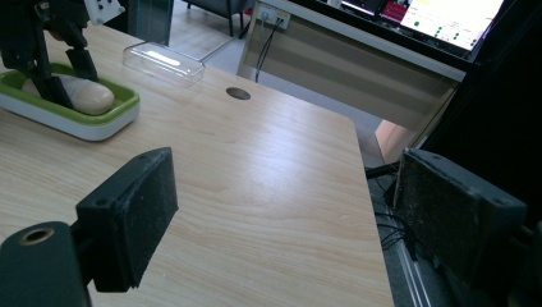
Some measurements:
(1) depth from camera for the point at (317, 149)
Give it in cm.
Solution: 44.5 cm.
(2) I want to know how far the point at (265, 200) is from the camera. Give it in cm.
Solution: 31.8 cm.
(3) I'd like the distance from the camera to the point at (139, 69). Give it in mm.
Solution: 480 mm.
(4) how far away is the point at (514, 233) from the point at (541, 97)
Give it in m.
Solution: 1.274 m.
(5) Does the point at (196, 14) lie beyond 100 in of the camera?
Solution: Yes.
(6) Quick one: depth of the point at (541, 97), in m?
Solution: 0.961 m.
